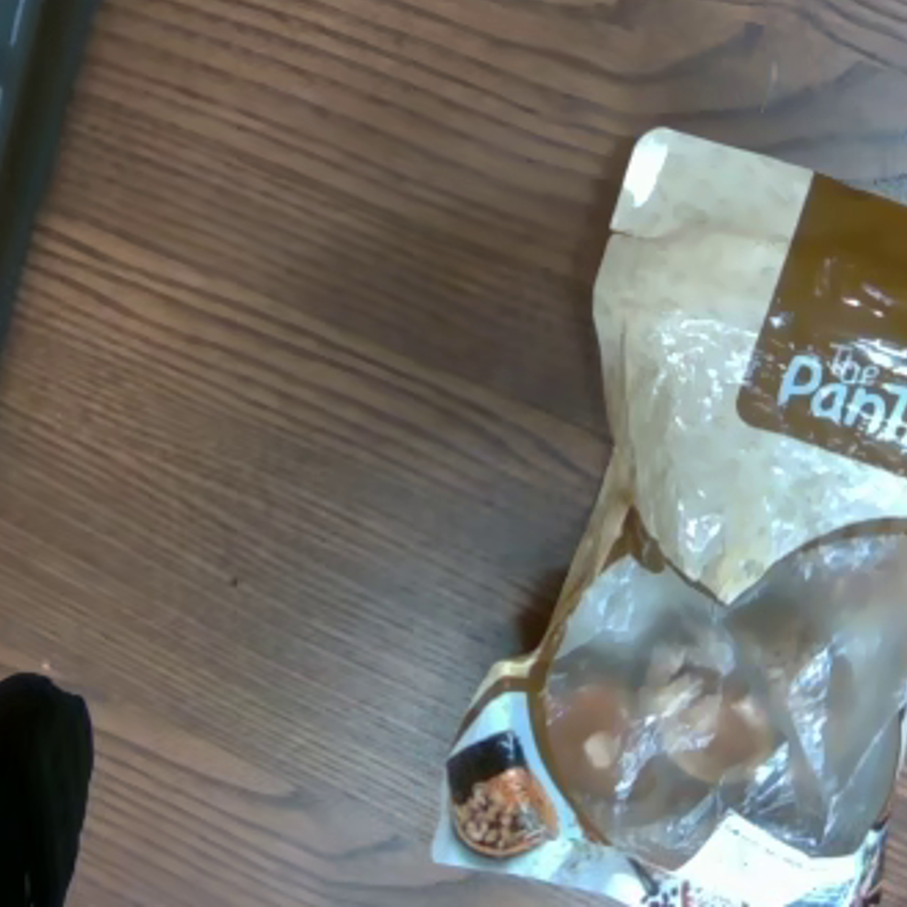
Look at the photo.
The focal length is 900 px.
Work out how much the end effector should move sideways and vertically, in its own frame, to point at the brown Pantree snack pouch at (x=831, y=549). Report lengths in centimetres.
8.4 centimetres right / 6.0 centimetres down.
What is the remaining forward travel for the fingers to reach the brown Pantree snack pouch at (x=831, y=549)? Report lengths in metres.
0.119 metres.
